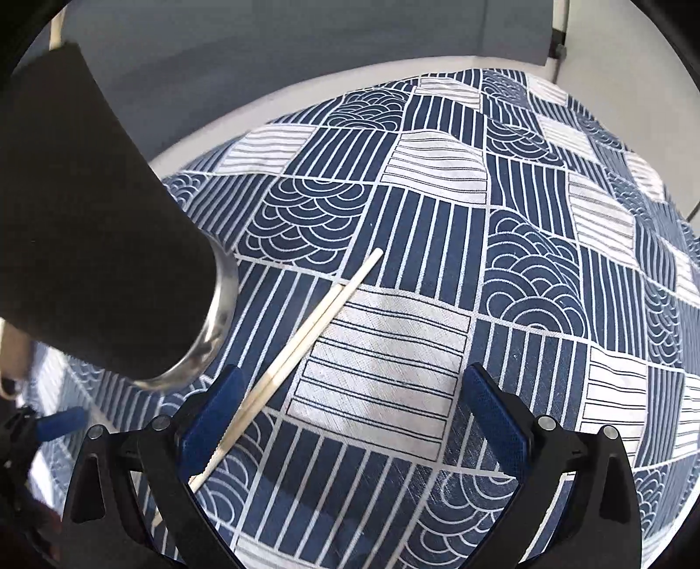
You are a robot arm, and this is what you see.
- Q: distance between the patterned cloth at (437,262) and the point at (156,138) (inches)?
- 13.3 in
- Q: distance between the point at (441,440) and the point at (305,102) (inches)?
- 12.8 in
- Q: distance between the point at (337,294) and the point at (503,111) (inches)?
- 10.6 in
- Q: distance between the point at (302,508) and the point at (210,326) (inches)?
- 4.1 in
